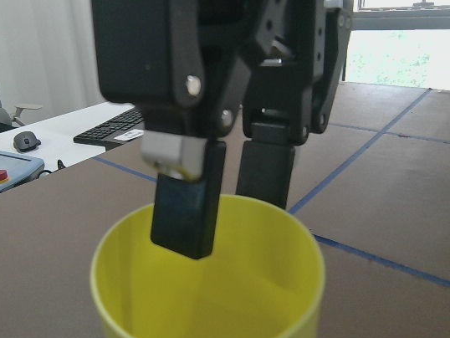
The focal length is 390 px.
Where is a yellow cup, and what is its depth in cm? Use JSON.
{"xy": [246, 299], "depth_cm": 15.4}
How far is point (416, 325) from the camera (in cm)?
33.1
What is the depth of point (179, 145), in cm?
11.6
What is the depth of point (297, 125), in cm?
17.3
